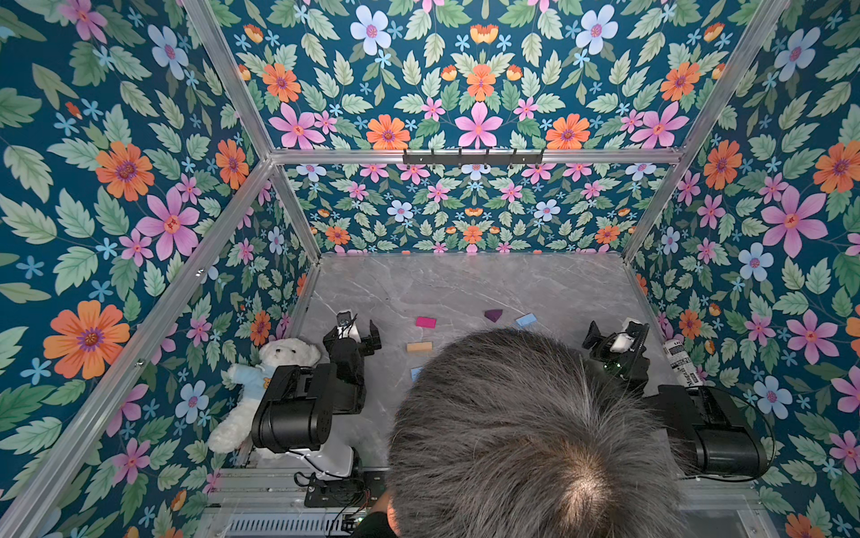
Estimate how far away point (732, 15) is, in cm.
71.4
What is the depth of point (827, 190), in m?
0.60
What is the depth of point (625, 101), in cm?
84.9
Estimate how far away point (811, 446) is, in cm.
63.7
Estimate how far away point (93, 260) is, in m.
0.52
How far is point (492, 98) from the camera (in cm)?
84.1
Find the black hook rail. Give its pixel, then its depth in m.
(459, 158), 0.925 m
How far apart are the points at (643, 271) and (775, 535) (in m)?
0.76
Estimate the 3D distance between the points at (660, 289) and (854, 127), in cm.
60.3
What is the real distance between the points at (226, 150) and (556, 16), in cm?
82.4
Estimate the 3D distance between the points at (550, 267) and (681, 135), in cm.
53.5
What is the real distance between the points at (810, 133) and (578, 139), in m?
0.46
